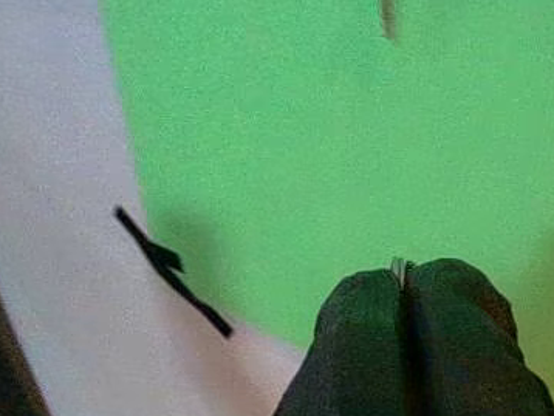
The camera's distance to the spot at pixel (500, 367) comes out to 6.6cm.
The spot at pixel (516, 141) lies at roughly 24.2cm from the camera.
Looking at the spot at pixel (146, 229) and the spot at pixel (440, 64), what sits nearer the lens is the spot at pixel (440, 64).
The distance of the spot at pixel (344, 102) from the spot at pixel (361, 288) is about 21.4cm.
